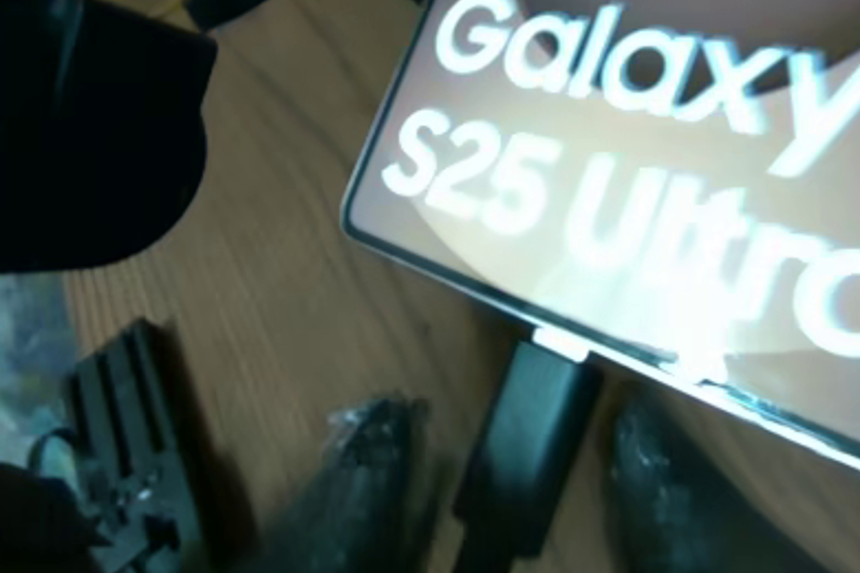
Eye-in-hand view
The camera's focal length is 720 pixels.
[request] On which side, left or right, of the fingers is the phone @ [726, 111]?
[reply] right
